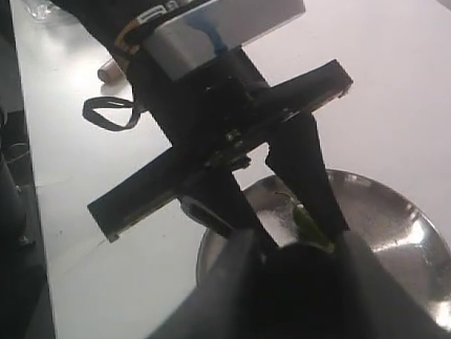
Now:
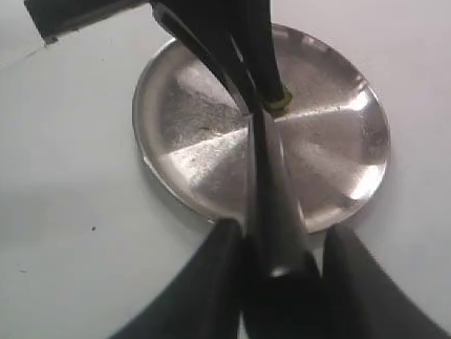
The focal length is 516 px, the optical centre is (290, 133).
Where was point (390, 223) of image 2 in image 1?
out of view
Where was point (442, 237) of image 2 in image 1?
out of view
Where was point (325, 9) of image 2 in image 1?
[363, 146]
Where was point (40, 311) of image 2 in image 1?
out of view
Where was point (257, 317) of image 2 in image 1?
on the gripper
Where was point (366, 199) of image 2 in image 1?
hidden
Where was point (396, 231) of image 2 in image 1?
out of view
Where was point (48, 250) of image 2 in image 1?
out of view
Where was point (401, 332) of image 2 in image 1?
on the gripper
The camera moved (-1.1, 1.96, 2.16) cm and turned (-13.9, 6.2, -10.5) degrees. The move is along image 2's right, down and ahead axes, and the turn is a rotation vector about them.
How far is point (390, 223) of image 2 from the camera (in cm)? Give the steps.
Match in image 1: out of view, so can't triangulate
Estimated depth: about 49.9 cm
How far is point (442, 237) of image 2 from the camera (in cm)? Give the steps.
Match in image 1: out of view, so can't triangulate
Estimated depth: about 50.1 cm
